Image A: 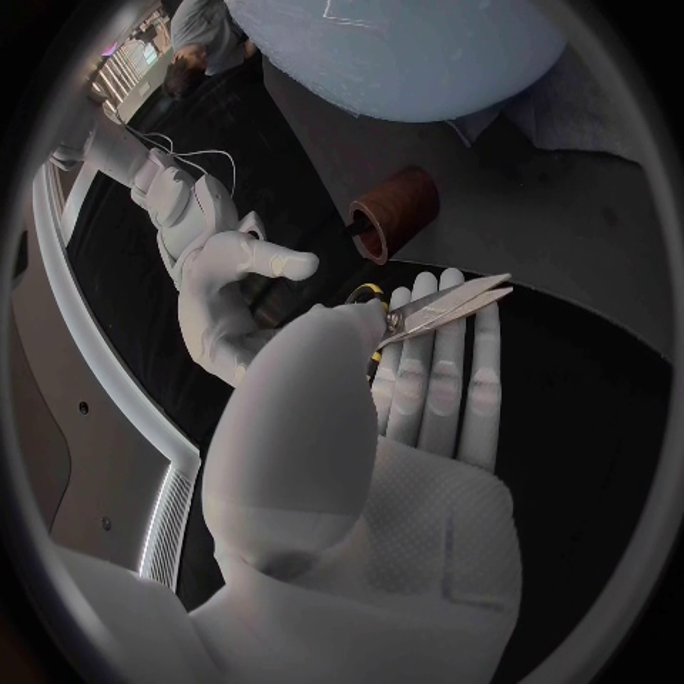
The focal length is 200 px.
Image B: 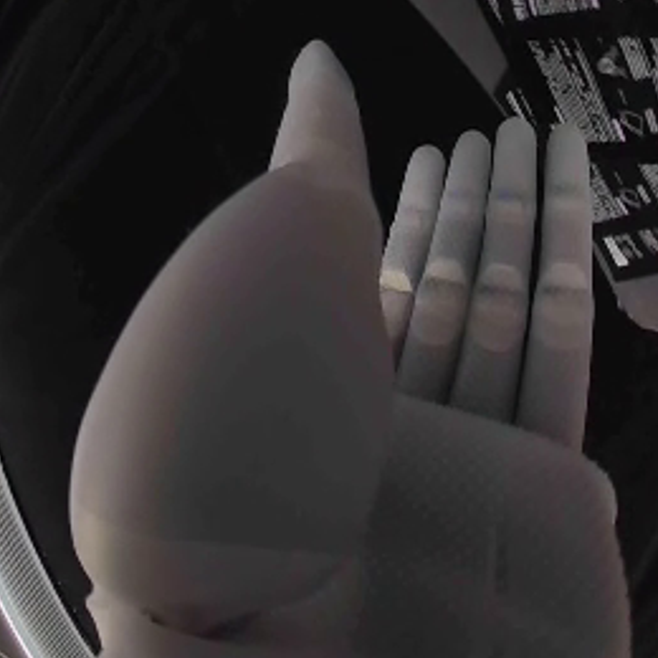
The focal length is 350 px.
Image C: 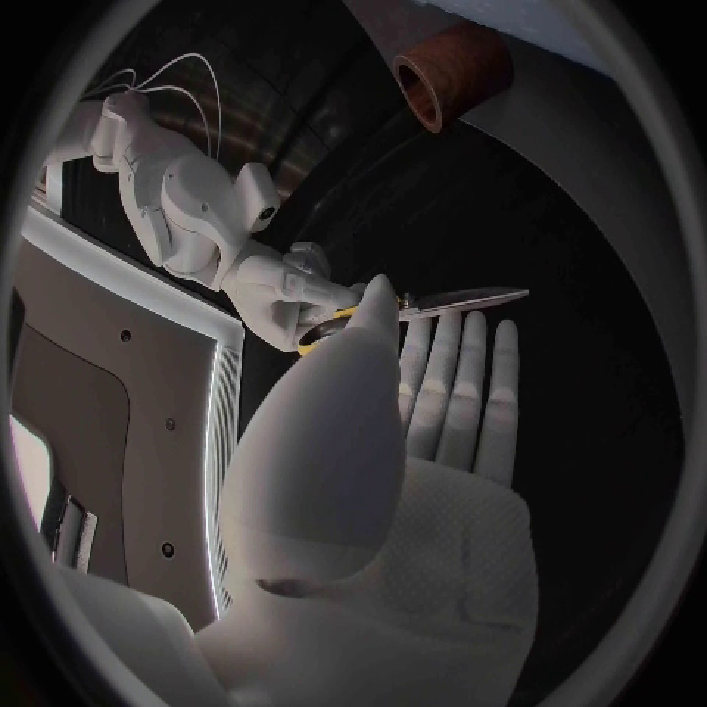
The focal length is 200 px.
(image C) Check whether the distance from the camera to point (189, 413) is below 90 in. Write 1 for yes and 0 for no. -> 1
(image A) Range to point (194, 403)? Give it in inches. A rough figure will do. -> roughly 39 in
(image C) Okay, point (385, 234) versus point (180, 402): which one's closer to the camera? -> point (385, 234)
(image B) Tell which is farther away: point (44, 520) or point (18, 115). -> point (44, 520)
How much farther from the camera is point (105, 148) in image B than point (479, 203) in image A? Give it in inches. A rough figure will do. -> 22 in
